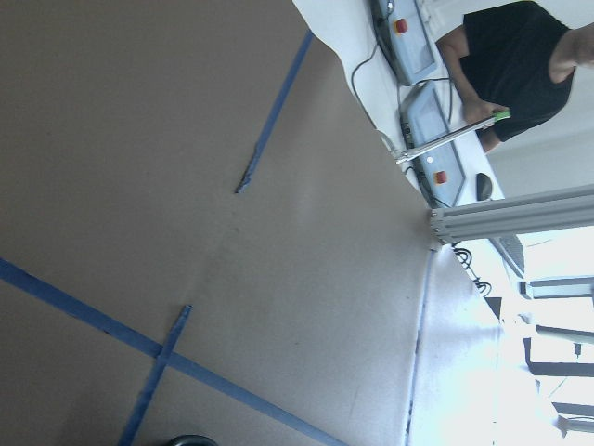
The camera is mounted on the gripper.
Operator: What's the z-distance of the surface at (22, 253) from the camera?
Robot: Approximately 9.2 inches.
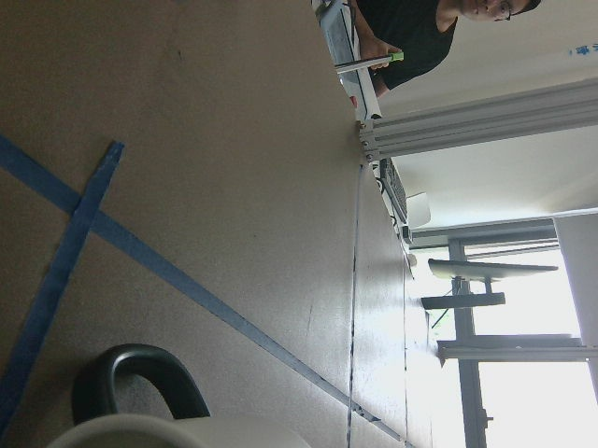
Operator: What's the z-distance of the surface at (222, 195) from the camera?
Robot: Approximately 10.9 inches.
